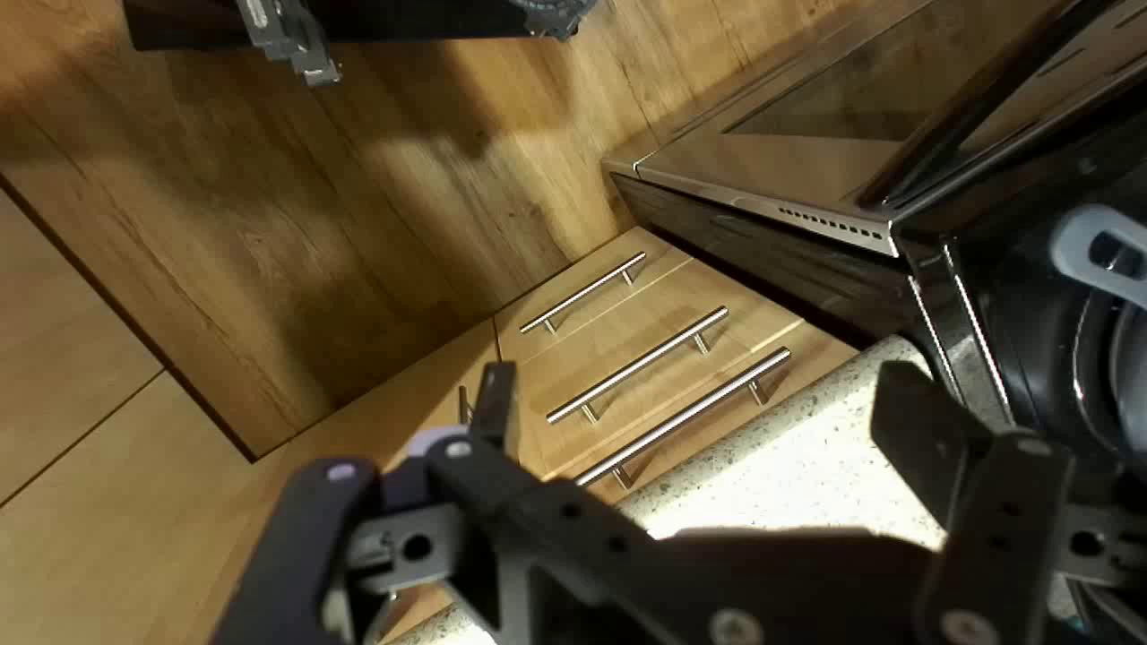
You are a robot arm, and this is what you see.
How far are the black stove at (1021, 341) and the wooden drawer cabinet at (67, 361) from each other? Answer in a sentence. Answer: That's roughly 110 cm.
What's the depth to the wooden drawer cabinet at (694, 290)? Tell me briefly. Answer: Maybe 79 cm.
